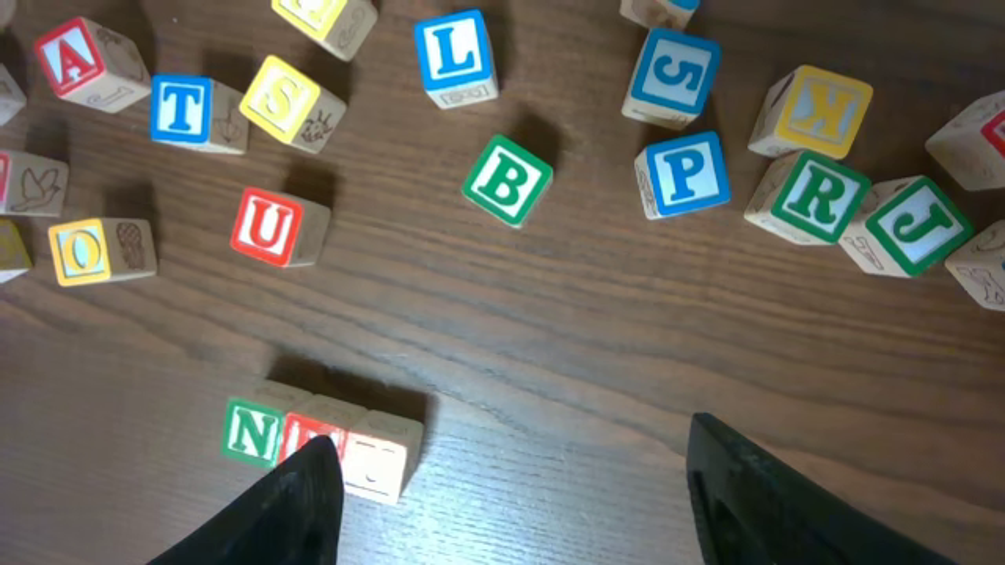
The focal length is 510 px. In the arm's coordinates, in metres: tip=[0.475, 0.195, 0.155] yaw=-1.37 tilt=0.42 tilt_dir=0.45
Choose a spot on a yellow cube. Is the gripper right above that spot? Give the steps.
Yellow cube: pixel (96, 258)
Spot straight below the gripper: (534, 343)
Offset right in the picture: about -0.211 m
Offset up in the picture: about 0.040 m
Picture right, in the arm's axes = (cos(yaw), sin(yaw)) = (cos(-1.37), sin(-1.37)) = (0.199, -0.980)
Picture up, in the arm's axes = (-sin(yaw), cos(yaw)) = (0.980, 0.199)
Move = offset right * picture right + offset up * picture up = -0.211 * (0.199, -0.980) + 0.040 * (0.980, 0.199) = (-0.003, 0.215) m
New position = tip + move = (0.475, 0.195) + (-0.003, 0.215) = (0.472, 0.410) m
Distance to move = sqrt((-0.003)^2 + 0.215^2) = 0.215 m
Lined up (within 0.02 m)? 0.215 >= 0.02, so no
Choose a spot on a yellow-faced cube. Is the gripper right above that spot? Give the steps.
Yellow-faced cube: pixel (818, 101)
Spot straight below the gripper: (534, 343)
Offset right in the picture: about 0.113 m
Offset up in the picture: about 0.106 m
Picture right, in the arm's axes = (cos(yaw), sin(yaw)) = (cos(-1.37), sin(-1.37)) = (0.199, -0.980)
Picture up, in the arm's axes = (-sin(yaw), cos(yaw)) = (0.980, 0.199)
Move = offset right * picture right + offset up * picture up = 0.113 * (0.199, -0.980) + 0.106 * (0.980, 0.199) = (0.126, -0.090) m
New position = tip + move = (0.475, 0.195) + (0.126, -0.090) = (0.601, 0.105) m
Distance to move = sqrt(0.126^2 + (-0.090)^2) = 0.155 m
Lined up (within 0.02 m)? 0.155 >= 0.02, so no
